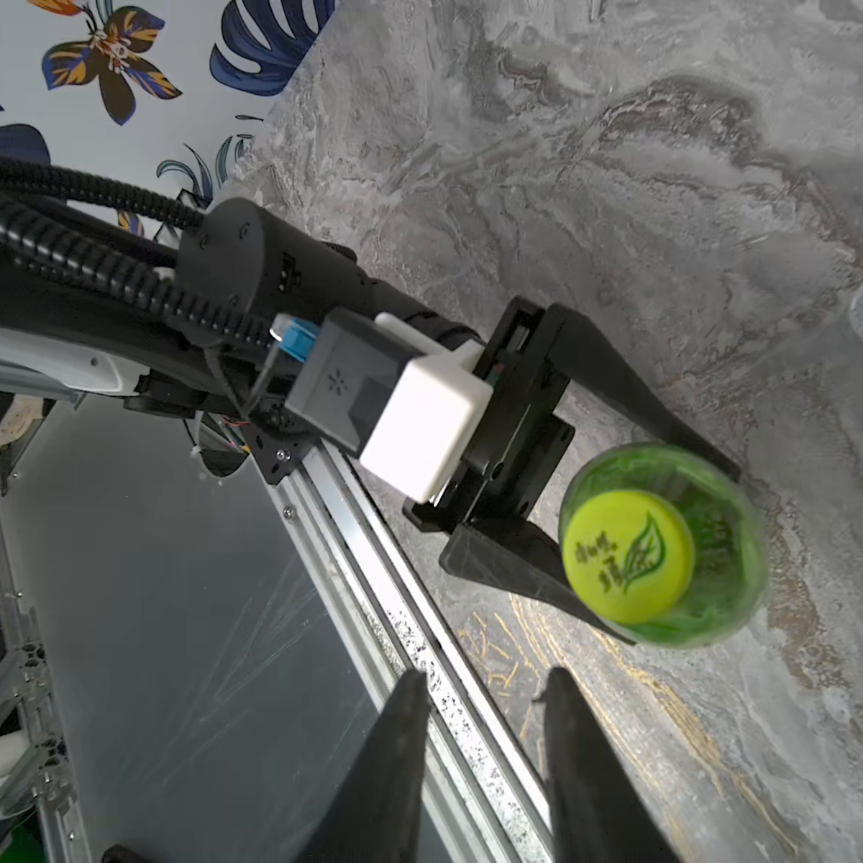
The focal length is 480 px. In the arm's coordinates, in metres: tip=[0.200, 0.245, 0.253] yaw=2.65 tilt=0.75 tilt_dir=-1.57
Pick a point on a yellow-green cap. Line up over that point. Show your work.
Yellow-green cap: at (628, 556)
Going straight down, the gripper lands at: (588, 617)
Gap right in the image ≈ 0.024 m
Gap up in the image ≈ 0.024 m
Image right, in the arm's axes = (cos(yaw), sin(yaw)) = (cos(2.65), sin(2.65)) = (-0.882, 0.472)
Image up, in the arm's axes = (-sin(yaw), cos(yaw)) = (-0.472, -0.882)
Move = gap right × image right + gap up × image up = 0.024 × (-0.882, 0.472) + 0.024 × (-0.472, -0.882) = (-0.032, -0.010) m
New position = tip + move = (0.200, 0.245) + (-0.032, -0.010) = (0.168, 0.235) m
Distance to move = √((-0.032)² + (-0.010)²) = 0.034 m
Lined up to begin with (within 0.02 m)? 0.034 ≥ 0.02, so no
